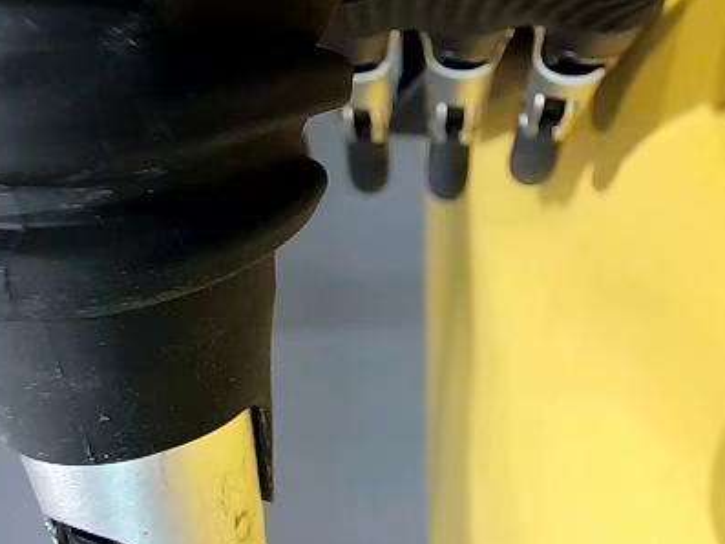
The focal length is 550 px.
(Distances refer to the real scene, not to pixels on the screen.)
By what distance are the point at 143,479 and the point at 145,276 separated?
3.4 centimetres

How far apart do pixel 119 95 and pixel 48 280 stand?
0.070 ft

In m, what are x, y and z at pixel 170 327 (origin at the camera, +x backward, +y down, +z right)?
(-0.069, 0.007, -0.024)

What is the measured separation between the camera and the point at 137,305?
64 millimetres

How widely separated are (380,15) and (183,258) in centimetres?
5.6

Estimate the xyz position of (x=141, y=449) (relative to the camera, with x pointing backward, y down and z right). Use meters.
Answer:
(-0.075, 0.024, -0.029)

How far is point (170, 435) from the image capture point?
0.076 m

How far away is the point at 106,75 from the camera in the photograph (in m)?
0.049

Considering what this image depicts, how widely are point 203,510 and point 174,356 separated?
29 millimetres

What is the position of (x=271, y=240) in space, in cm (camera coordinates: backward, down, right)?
(-6.8, -0.4, -1.1)

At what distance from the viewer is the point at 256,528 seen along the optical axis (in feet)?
0.323

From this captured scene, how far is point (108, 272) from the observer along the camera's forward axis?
58 millimetres

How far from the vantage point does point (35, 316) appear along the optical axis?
2.45 inches

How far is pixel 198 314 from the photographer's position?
0.229 ft

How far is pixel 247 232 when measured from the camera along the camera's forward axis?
0.064 meters

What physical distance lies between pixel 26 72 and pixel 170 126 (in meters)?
0.012

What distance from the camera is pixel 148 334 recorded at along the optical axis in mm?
68

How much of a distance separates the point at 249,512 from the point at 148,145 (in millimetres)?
67
